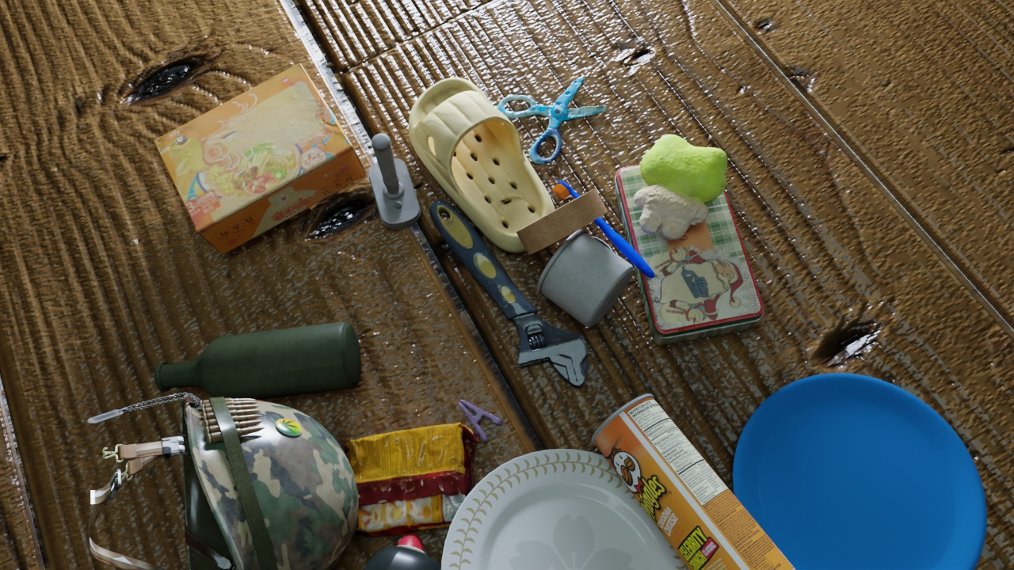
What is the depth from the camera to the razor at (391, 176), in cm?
81.5
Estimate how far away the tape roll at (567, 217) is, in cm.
75.7
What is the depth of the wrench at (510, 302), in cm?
79.9
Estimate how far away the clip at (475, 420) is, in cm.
75.0
